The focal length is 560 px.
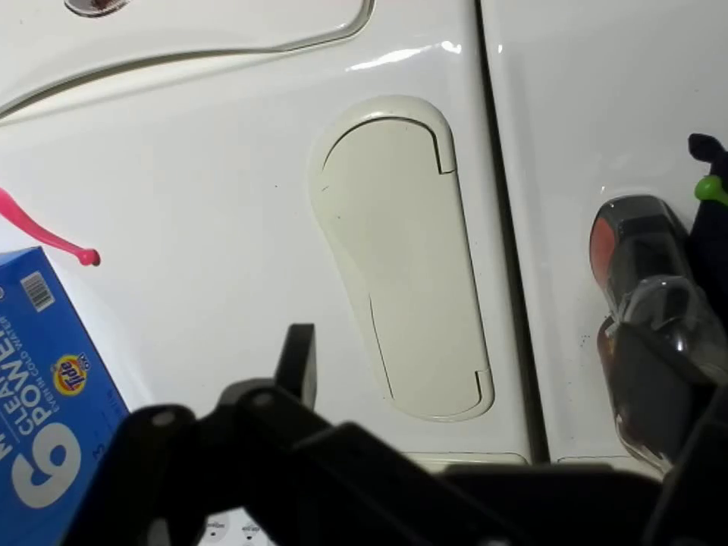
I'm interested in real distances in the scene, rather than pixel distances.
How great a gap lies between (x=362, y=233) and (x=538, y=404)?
0.26 metres

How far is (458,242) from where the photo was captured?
0.49 metres

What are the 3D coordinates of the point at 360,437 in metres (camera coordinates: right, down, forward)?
(-0.001, 0.028, 0.096)

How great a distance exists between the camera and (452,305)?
52.5 cm

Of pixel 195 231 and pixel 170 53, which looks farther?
pixel 195 231

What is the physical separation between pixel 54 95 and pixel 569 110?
1.538ft

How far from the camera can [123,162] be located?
547mm

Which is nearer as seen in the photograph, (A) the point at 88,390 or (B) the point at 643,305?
(B) the point at 643,305

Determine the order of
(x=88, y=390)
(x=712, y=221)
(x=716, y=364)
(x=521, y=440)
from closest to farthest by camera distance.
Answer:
1. (x=716, y=364)
2. (x=712, y=221)
3. (x=521, y=440)
4. (x=88, y=390)

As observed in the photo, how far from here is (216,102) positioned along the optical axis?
49.4cm

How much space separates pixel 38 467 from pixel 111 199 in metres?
0.30

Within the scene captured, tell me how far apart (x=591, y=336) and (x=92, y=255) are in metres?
0.52

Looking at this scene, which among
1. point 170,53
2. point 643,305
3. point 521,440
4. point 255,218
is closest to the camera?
point 643,305

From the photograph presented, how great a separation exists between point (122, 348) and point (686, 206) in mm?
609

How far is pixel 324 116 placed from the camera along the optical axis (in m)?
0.47

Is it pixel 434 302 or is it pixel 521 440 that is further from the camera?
pixel 521 440

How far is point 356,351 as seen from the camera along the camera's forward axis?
0.58 meters

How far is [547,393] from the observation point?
550 millimetres

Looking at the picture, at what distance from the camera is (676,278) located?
324 millimetres

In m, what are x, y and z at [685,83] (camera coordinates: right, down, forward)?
(0.231, -0.136, 0.401)

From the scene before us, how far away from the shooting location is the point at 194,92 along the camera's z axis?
1.623 feet

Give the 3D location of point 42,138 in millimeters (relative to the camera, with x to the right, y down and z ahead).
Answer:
(-322, -135, 558)

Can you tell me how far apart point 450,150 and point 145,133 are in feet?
0.94
